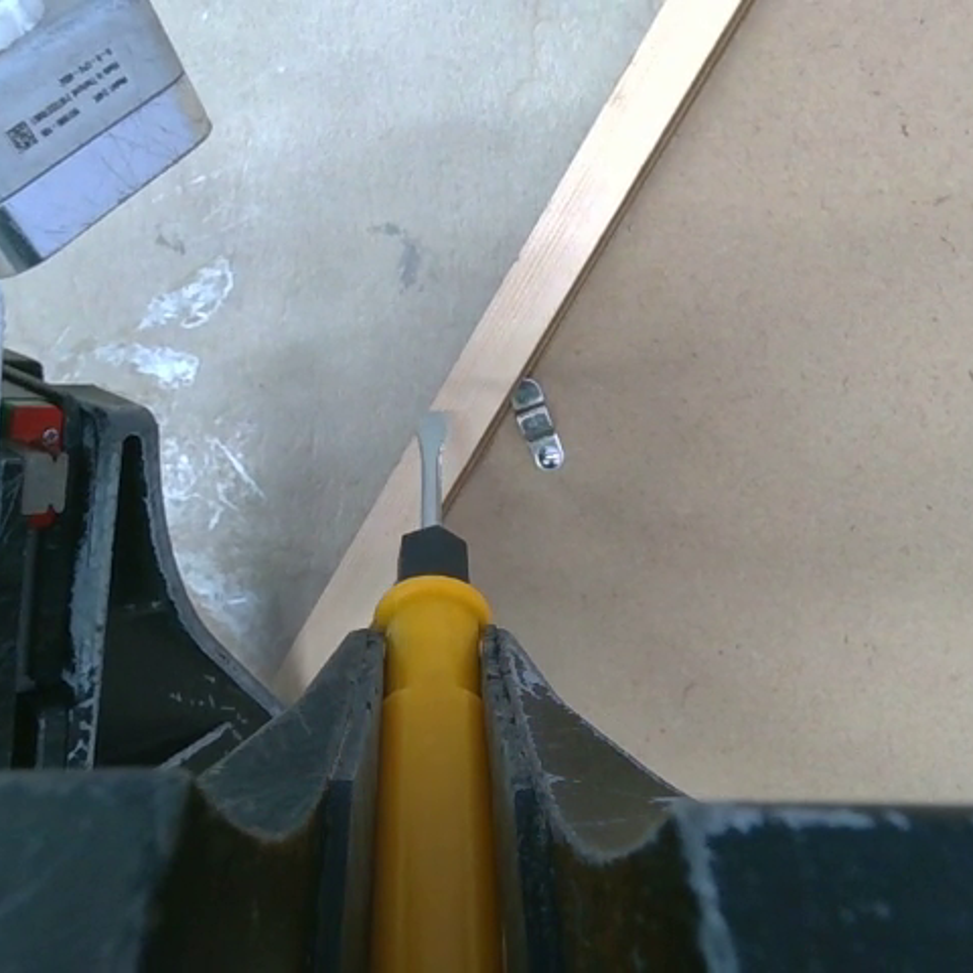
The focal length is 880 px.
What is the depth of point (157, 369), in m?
0.252
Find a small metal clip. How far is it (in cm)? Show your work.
Location: (530, 406)
Edge pixels: (521, 383), (552, 469)
Apparent size = √((552 − 521)² + (469 − 383)²) = 91 px
True size ≈ 2.2 cm
Depth = focal length × true size ÷ apparent size = 880 × 2.2 ÷ 91 = 21.3 cm
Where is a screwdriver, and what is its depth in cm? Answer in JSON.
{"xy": [434, 866], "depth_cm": 9.4}
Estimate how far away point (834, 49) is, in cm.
19.5
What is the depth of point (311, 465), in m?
0.242
